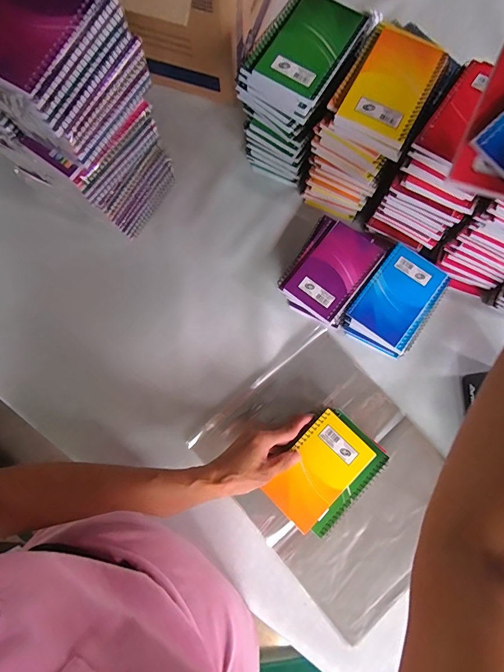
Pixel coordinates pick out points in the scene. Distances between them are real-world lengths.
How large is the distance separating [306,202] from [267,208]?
0.211ft

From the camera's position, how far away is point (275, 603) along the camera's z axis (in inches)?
18.34

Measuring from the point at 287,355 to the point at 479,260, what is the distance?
289mm

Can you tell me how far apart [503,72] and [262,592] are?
0.61 m

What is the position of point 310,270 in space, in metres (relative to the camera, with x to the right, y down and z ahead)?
(0.081, -0.092, 0.504)

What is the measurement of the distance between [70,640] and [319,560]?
0.35 m

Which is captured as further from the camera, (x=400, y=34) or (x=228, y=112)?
(x=228, y=112)

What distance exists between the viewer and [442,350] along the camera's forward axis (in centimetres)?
52.1

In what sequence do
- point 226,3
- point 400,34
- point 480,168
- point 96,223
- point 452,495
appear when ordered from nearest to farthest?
point 452,495, point 480,168, point 400,34, point 226,3, point 96,223

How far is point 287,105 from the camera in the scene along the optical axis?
16.79 inches

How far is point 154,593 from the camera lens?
308mm

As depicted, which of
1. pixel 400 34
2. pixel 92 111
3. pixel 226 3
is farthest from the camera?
pixel 226 3

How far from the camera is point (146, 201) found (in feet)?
1.83

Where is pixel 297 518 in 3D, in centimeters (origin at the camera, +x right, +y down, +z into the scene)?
(5.5, 22.0, 43.6)

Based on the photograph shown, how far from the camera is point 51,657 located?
194 mm

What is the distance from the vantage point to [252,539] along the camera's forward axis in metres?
0.48

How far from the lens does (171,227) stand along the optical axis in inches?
22.73

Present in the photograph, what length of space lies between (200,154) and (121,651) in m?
0.64

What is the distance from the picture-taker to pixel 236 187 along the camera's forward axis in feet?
1.94

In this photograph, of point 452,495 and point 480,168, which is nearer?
point 452,495

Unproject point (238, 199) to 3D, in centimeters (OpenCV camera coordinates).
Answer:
(-2.1, -22.1, 58.6)

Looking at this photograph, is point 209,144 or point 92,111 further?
point 209,144

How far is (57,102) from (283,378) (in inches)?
15.66
